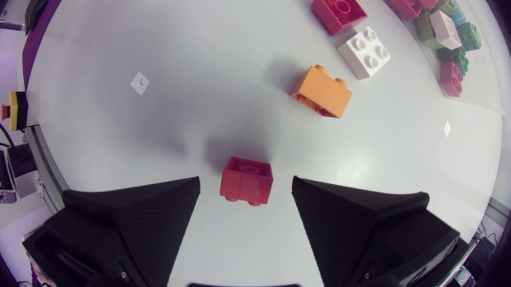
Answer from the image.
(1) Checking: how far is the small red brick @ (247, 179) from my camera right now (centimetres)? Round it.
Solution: Around 11 cm.
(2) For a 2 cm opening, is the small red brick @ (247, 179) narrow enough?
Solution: Nope.
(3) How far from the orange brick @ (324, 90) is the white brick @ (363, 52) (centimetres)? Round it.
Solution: Around 5 cm.
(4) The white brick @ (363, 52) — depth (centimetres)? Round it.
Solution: Around 10 cm.
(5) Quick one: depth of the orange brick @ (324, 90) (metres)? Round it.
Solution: Around 0.10 m.
